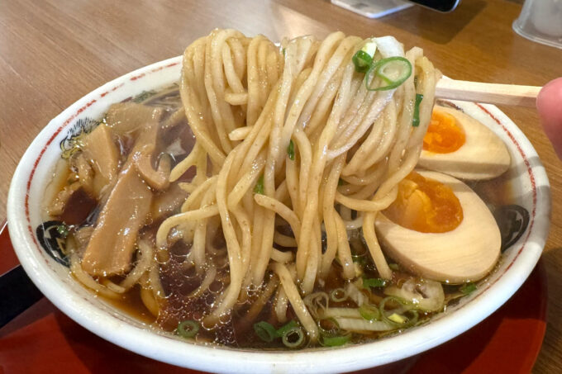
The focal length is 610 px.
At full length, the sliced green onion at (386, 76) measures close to 0.7 in.
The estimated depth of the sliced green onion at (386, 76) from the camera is 9.0 in.
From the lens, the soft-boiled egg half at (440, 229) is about 10.0 in away.
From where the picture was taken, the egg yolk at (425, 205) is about 10.2 in away.
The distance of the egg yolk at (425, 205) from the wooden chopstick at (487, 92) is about 2.1 in.
